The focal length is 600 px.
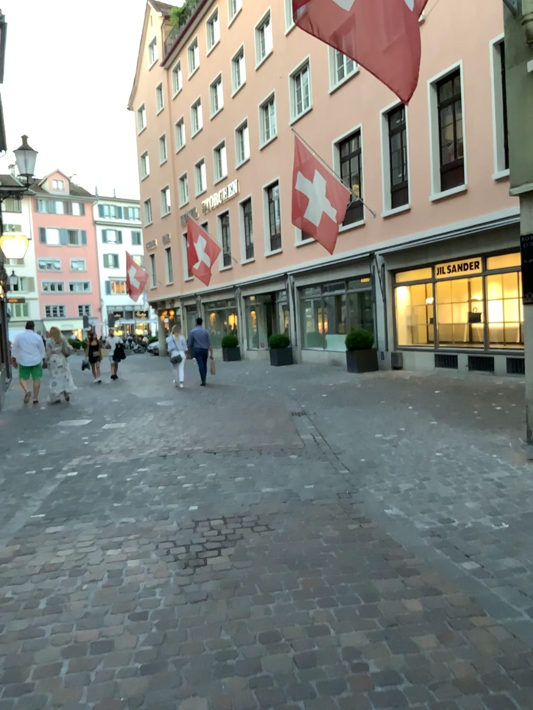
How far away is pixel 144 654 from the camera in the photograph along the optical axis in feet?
7.94

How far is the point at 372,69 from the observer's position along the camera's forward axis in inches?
187

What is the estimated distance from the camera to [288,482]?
495 centimetres

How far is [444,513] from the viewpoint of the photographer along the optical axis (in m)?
4.02

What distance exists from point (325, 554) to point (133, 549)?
115 cm

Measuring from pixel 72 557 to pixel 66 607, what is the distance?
2.16ft

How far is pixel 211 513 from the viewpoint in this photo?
423cm

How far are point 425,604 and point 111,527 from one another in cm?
219

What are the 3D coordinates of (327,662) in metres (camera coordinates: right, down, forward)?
(0.24, 1.21, 2.29)

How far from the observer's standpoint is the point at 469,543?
11.4ft

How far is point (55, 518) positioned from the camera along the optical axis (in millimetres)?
4277

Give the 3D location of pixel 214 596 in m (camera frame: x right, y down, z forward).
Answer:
(-0.25, 1.21, 2.90)

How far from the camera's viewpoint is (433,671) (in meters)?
2.21

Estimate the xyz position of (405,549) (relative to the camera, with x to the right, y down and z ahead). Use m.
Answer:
(0.81, 1.16, 3.43)

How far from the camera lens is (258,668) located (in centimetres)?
228
